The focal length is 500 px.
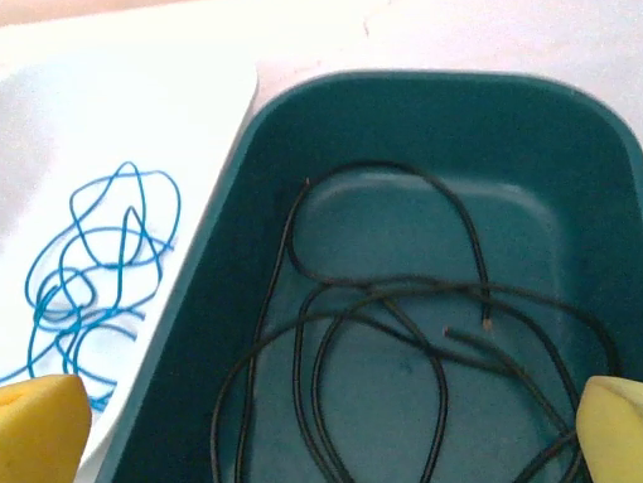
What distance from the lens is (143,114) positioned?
1.042ft

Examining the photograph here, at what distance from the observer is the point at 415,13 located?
371 mm

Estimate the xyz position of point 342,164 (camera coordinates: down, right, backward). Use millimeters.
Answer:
(-42, 11, -267)

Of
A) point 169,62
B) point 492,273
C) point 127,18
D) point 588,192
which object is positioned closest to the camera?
point 588,192

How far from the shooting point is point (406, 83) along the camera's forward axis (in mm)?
232

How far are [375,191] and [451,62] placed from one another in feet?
0.415

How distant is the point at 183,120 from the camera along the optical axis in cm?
31.3

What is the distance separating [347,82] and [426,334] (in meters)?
0.124

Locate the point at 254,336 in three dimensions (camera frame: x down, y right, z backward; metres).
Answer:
(0.043, -0.031, -0.231)

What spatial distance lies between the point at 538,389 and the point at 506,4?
11.45 inches

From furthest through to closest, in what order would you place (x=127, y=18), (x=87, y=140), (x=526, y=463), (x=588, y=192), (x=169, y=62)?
(x=127, y=18)
(x=87, y=140)
(x=169, y=62)
(x=588, y=192)
(x=526, y=463)

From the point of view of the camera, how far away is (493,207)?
255mm

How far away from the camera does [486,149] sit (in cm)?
24.7

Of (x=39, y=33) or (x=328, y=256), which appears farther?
(x=39, y=33)

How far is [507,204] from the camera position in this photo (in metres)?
0.255

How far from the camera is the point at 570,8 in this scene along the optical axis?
34.8cm

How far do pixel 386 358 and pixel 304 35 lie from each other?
0.263 metres

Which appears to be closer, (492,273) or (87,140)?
(492,273)

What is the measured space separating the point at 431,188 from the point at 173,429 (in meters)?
0.173

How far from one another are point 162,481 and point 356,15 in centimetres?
34.2

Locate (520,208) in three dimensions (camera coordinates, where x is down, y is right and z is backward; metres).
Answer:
(-0.017, 0.102, -0.252)

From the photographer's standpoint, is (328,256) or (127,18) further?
(127,18)

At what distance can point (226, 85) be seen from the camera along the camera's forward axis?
28.0cm
